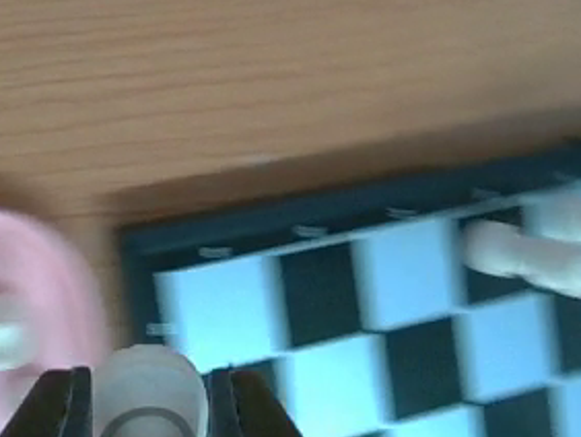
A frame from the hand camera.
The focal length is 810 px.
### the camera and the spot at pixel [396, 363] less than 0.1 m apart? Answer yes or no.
no

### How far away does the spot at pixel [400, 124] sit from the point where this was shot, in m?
~0.287 m

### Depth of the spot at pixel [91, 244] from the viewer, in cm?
~25.0 cm

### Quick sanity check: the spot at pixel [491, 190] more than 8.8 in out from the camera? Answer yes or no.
yes

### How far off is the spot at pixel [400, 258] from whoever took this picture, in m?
~0.274 m

